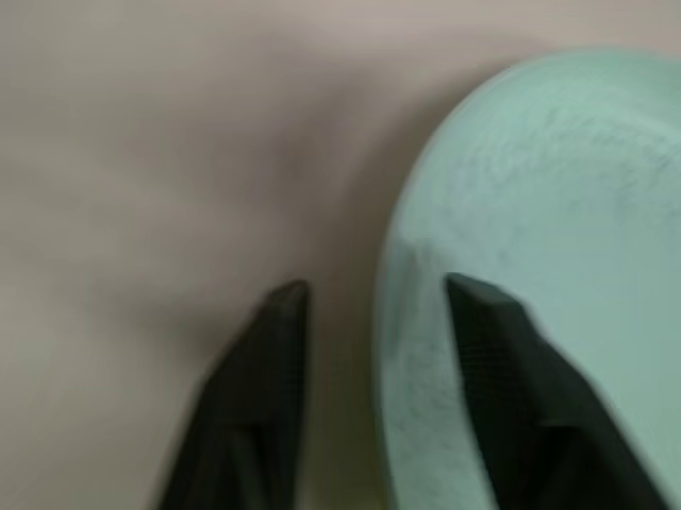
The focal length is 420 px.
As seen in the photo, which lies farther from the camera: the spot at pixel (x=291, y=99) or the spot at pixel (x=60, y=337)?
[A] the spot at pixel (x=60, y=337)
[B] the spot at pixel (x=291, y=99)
[B]

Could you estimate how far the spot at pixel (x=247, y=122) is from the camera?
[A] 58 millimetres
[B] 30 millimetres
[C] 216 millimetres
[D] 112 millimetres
[D]

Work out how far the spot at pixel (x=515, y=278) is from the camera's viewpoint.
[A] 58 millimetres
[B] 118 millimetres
[B]

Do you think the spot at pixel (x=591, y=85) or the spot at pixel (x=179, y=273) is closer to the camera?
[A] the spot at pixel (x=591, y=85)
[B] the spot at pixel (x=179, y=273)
[B]

